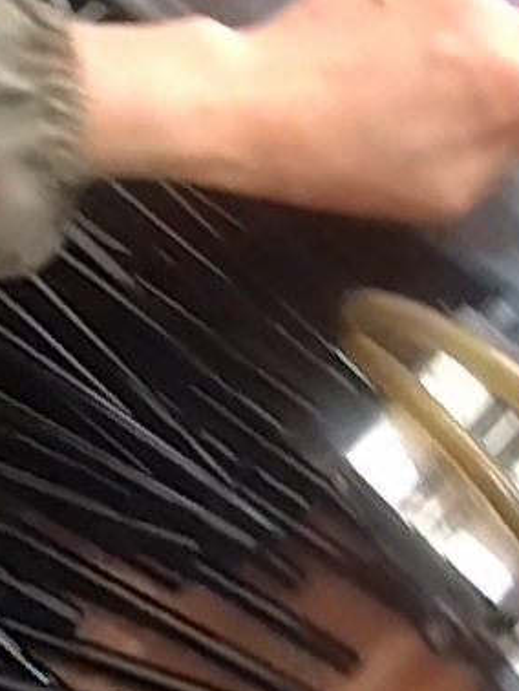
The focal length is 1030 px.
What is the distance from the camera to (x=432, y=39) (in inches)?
11.16

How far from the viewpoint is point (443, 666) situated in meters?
0.388

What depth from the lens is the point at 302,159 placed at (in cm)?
29.0

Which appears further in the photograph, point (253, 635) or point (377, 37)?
point (253, 635)

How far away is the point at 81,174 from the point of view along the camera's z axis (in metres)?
0.280

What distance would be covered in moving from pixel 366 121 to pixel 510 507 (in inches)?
4.47

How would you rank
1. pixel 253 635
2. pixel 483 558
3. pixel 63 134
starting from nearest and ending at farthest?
pixel 483 558, pixel 63 134, pixel 253 635

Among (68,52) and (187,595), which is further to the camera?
(187,595)

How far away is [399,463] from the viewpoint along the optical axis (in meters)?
0.252

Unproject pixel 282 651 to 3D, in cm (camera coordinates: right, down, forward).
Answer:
(0.9, 11.4, 39.6)

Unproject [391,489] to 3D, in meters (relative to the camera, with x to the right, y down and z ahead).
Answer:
(0.032, 0.034, 0.250)

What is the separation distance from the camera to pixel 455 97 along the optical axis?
28.4 centimetres

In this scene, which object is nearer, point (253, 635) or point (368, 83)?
point (368, 83)

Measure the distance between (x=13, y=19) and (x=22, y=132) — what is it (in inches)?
1.18

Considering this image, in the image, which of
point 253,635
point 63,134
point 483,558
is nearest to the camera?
point 483,558

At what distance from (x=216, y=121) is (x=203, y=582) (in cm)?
19.9

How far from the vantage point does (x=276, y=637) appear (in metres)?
0.399

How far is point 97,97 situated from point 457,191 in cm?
10.8

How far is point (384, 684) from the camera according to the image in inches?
15.21

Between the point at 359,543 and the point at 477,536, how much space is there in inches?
6.47

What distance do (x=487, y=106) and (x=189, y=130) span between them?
8.6 cm

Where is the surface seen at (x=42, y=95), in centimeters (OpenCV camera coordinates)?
(-5.5, -6.4, 26.6)

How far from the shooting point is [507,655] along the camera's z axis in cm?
27.0
